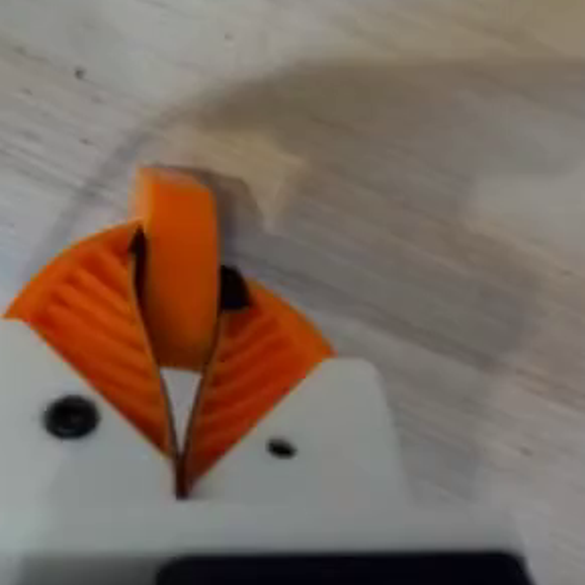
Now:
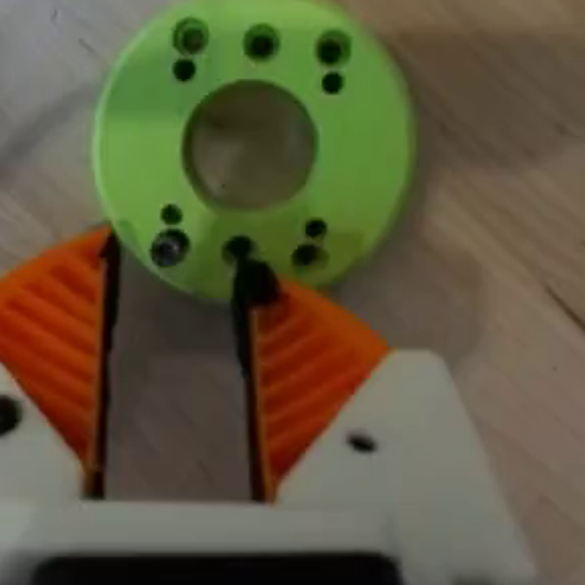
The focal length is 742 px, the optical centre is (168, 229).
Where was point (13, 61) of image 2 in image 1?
out of view
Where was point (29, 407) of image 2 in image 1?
on the gripper
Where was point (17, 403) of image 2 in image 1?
on the gripper
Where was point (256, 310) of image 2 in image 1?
on the gripper
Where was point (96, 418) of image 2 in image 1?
on the gripper
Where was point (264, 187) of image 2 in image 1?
out of view
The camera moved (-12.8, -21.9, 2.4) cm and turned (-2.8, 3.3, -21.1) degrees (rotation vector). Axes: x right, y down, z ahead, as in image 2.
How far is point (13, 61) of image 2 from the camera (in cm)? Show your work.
In image 1: out of view, so can't triangulate
Depth ≈ 22.3 cm
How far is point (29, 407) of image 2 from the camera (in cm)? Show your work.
In image 1: it moves with the camera, so can't triangulate
Depth ≈ 14.7 cm
